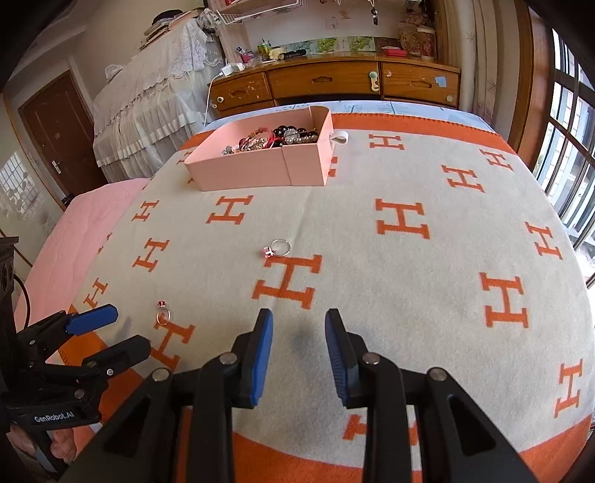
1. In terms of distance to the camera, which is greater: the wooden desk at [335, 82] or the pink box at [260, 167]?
That would be the wooden desk.
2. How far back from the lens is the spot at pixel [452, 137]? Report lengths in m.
Looks like 0.252m.
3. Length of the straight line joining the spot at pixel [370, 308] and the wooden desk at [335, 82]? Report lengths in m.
It's about 0.972m.
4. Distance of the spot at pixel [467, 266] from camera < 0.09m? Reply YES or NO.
NO
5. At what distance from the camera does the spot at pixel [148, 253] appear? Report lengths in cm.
Approximately 22.6cm.
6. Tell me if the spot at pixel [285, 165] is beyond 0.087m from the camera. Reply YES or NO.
YES
